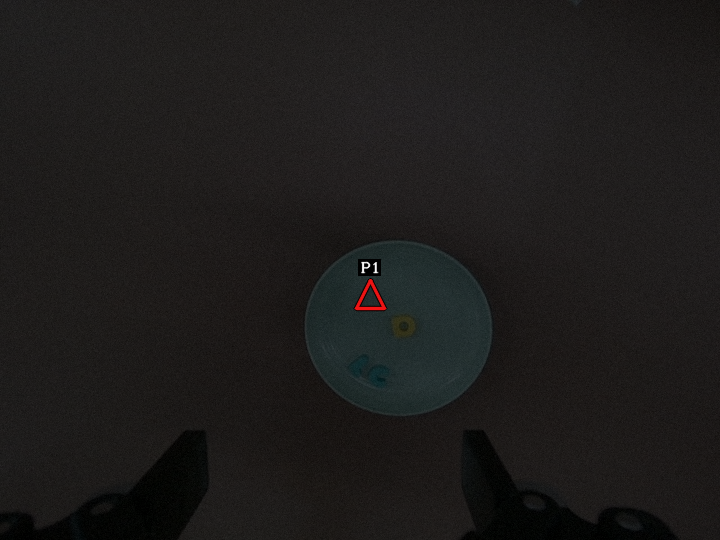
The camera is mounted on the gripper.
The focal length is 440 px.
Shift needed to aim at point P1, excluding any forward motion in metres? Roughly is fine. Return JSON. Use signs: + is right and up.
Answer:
{"right_m": 0.02, "up_m": 0.01}
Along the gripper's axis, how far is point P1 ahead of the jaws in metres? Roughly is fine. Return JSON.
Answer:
{"value_m": 0.31}
